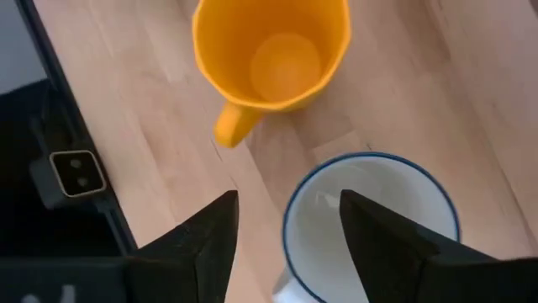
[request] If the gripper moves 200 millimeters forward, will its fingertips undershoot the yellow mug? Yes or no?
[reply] no
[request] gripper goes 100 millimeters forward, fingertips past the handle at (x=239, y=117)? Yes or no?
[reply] yes
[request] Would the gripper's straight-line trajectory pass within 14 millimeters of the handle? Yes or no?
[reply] no
